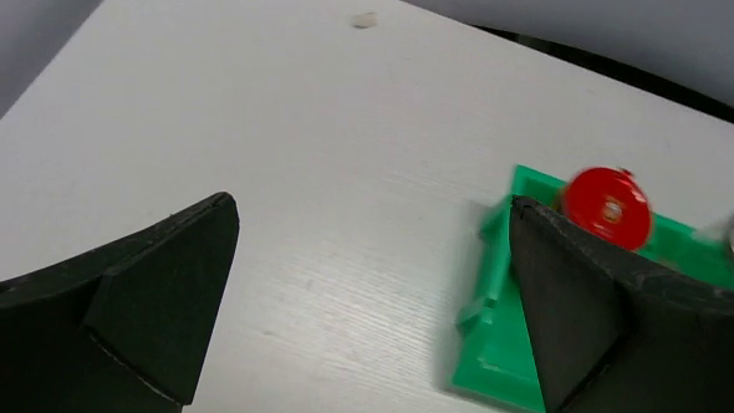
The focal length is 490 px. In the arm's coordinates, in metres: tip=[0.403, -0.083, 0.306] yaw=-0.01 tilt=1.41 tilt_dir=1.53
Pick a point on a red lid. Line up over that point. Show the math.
Red lid: at (606, 208)
Spot straight below the gripper: (314, 345)
Error right in the picture ≈ 0.192 m
Error up in the picture ≈ 0.079 m
Picture right, in the arm's axes = (cos(yaw), sin(yaw)) = (cos(-0.01), sin(-0.01)) = (1.000, -0.010)
Picture up, in the arm's axes = (-sin(yaw), cos(yaw)) = (0.010, 1.000)
Move = error right × picture right + error up × picture up = 0.192 × (1.000, -0.010) + 0.079 × (0.010, 1.000) = (0.193, 0.077) m
Goal = tip + move = (0.403, -0.083) + (0.193, 0.077) = (0.596, -0.006) m
Distance to move = √(0.193² + 0.077²) = 0.208 m
Lined up to begin with (within 0.02 m)? 0.208 ≥ 0.02, so no
